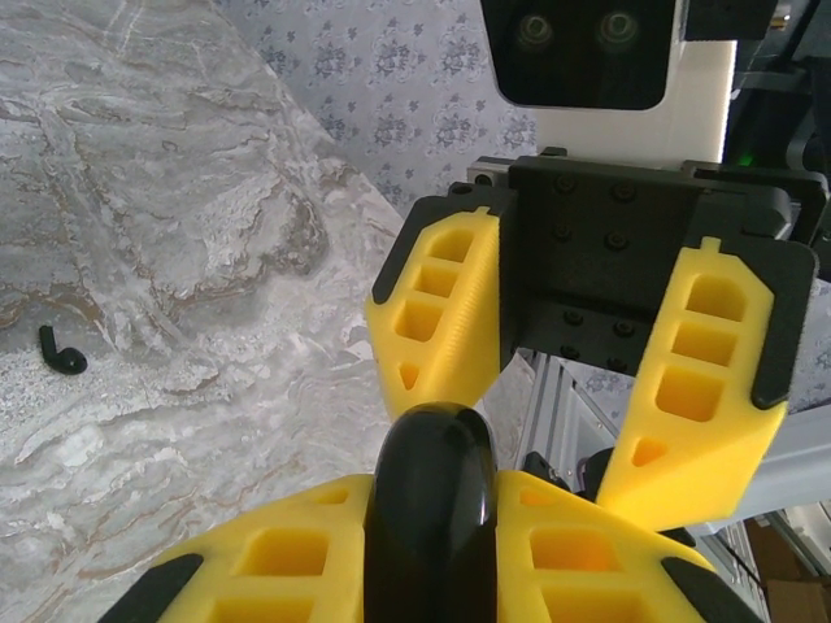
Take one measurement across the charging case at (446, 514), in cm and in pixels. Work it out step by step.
Physical size ≈ 1.9 cm
Endpoints: (366, 514), (496, 514)
Apparent size = 496 - 366 = 130 px
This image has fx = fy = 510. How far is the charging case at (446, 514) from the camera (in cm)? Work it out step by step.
Depth = focal length × physical size / apparent size = 510 × 1.9 / 130 = 7.5 cm
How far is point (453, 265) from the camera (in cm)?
12.7
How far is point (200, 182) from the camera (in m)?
0.422
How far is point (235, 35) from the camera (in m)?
0.582
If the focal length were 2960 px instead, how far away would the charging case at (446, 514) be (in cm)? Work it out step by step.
Depth = focal length × physical size / apparent size = 2960 × 1.9 / 130 = 43.3 cm
